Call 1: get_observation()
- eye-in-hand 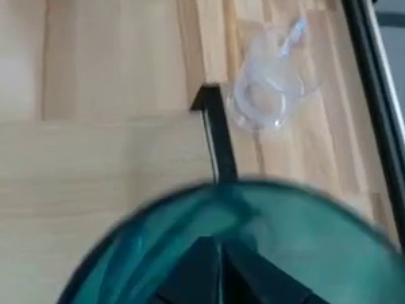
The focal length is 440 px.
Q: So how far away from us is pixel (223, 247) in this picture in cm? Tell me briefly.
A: Estimated at 10.0 centimetres.
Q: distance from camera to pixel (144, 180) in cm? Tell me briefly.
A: Somewhere near 26.1 centimetres.
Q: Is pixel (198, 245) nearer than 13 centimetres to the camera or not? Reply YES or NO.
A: YES
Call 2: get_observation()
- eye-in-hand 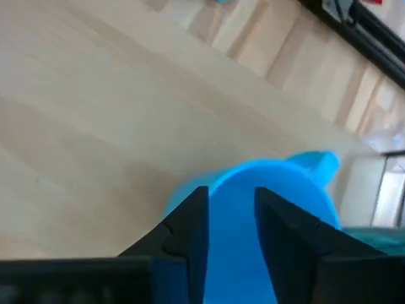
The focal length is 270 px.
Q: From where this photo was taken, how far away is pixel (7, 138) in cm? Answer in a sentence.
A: I'd say 18.1 centimetres.
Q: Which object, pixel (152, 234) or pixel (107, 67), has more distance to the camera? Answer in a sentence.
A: It's pixel (107, 67).
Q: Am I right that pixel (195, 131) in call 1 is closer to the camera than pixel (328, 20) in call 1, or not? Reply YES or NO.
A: YES
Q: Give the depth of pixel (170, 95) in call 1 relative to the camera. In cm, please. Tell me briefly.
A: 45.6 centimetres from the camera.
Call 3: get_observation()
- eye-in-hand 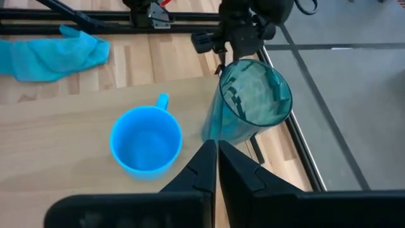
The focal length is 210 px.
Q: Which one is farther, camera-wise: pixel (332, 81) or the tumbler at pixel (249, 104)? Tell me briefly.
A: Pixel (332, 81), by depth.
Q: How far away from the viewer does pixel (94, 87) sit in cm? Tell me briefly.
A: 51.2 centimetres.
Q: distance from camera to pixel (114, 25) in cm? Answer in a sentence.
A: The depth is 58.6 centimetres.
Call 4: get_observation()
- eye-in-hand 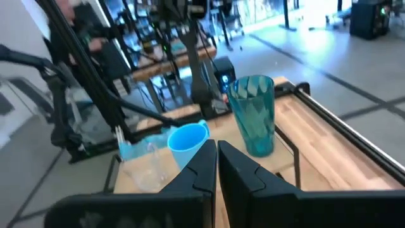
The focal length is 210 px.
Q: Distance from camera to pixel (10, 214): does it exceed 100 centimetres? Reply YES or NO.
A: YES
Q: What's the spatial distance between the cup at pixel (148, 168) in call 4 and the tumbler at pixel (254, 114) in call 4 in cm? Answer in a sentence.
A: It's about 29.5 centimetres.
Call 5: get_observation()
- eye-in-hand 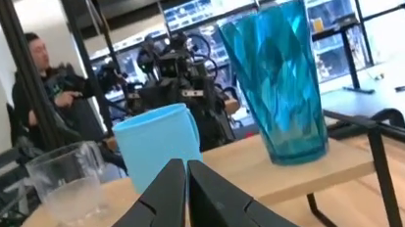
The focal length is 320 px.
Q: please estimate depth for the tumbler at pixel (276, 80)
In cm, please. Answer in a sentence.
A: I'd say 32.0 centimetres.
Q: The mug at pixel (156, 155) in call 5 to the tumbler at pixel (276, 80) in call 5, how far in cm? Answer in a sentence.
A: I get 13.7 centimetres.
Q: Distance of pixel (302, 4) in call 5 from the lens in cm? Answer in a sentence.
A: I'd estimate 31.7 centimetres.
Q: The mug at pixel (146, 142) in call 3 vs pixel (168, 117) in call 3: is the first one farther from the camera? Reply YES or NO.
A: YES
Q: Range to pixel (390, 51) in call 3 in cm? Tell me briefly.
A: Maybe 239.4 centimetres.
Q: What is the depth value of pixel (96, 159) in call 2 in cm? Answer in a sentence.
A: That's 19.6 centimetres.
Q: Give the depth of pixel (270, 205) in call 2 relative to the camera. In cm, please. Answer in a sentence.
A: That's 8.8 centimetres.
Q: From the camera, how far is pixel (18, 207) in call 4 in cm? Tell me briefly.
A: Close to 209.2 centimetres.
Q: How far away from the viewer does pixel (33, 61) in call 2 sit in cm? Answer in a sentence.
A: I'd estimate 19.2 centimetres.
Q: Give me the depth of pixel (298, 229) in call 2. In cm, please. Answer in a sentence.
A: That's 7.2 centimetres.
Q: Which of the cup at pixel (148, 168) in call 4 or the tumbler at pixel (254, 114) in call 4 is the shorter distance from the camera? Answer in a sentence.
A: The tumbler is the nearer one.
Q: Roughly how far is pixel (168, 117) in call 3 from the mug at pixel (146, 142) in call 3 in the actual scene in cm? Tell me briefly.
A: Roughly 8.6 centimetres.
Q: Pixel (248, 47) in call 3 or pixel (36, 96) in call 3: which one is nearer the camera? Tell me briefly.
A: Going with pixel (248, 47) in call 3.
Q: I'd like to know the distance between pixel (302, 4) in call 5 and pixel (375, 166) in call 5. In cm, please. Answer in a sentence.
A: The distance is about 16.2 centimetres.
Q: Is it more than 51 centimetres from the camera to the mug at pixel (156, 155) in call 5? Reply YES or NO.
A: NO
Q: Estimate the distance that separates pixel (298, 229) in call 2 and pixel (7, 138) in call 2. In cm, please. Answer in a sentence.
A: My estimate is 18.9 centimetres.
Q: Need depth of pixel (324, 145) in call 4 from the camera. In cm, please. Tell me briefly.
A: About 59.5 centimetres from the camera.
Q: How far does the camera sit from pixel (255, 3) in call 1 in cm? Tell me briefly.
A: Approximately 52.8 centimetres.
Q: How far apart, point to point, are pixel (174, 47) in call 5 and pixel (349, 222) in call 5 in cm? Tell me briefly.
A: 41.8 centimetres or so.
